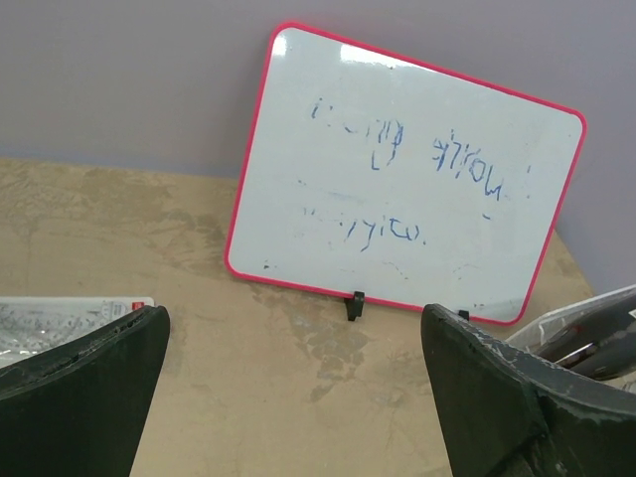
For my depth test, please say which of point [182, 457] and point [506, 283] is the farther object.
point [506, 283]
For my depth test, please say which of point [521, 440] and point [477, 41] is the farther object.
point [477, 41]
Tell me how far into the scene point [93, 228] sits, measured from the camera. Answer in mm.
~516 mm
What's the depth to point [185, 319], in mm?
~484 mm
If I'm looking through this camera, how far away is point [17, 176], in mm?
~526 mm
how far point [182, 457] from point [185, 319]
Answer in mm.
~145 mm
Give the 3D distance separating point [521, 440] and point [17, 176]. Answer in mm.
~620 mm
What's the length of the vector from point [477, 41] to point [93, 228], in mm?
~533 mm
